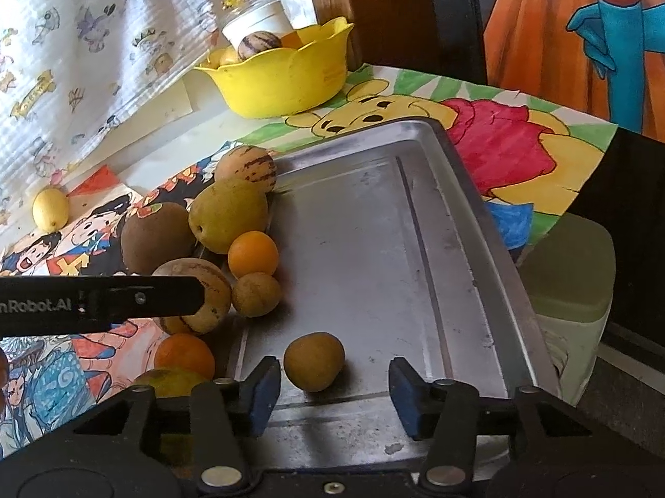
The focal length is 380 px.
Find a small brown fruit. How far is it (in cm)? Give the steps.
Position in the image: (314, 361)
Edge pixels: (306, 334), (324, 390)
Span in pixels = √((324 - 306)² + (390 - 334)²) = 59 px
Actual span ≈ 2.7 cm
Distance from the camera = focal length × actual span / span in pixels = 380 × 2.7 / 59 = 17.4 cm
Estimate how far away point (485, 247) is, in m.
0.192
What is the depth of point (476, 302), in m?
0.186
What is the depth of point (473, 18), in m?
0.543
